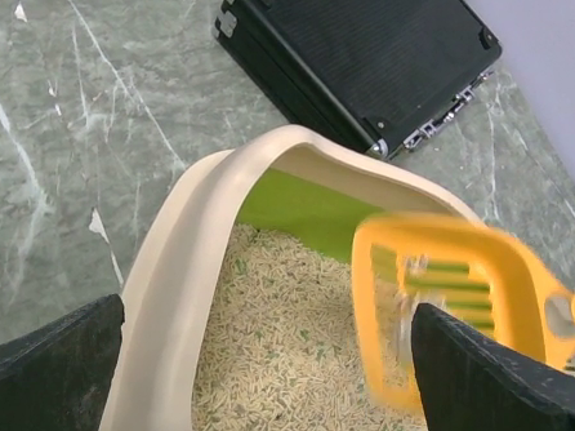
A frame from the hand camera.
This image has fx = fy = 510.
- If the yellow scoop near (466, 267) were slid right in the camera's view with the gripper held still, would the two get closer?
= no
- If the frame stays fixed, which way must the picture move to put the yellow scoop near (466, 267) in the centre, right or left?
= left
